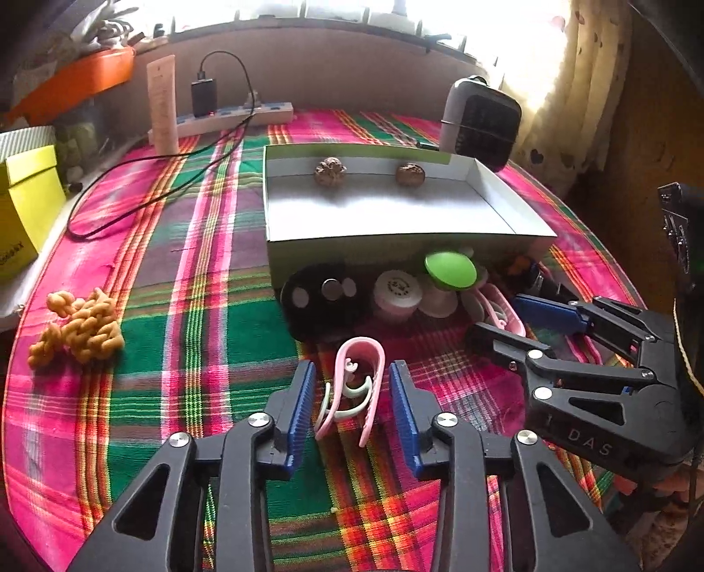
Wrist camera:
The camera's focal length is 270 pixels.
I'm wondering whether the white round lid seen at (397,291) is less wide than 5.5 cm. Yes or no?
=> yes
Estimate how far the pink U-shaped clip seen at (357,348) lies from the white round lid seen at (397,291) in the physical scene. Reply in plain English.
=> The white round lid seen at (397,291) and the pink U-shaped clip seen at (357,348) sit about 42 mm from each other.
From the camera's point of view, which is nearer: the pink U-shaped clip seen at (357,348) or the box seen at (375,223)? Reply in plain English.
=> In this photo, of the pink U-shaped clip seen at (357,348) and the box seen at (375,223), the one closer to the camera is the pink U-shaped clip.
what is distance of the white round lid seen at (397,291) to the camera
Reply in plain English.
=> The camera sees the white round lid seen at (397,291) at a depth of 144 mm.
